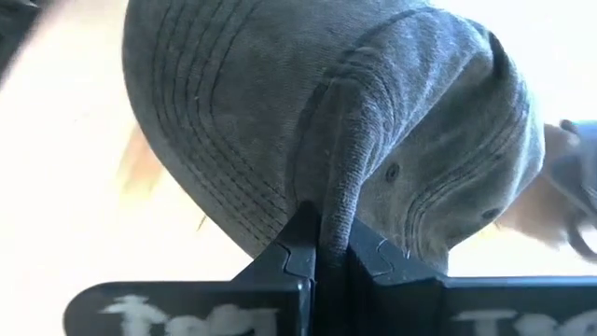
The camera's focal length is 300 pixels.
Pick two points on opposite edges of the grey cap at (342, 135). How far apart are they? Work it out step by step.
True size ≈ 18.8 cm
Opposite edges: (145, 135), (542, 135)
Size in the image = 542 − 145 = 397 px
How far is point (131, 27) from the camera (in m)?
0.116
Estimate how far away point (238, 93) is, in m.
0.114
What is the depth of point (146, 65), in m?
0.119
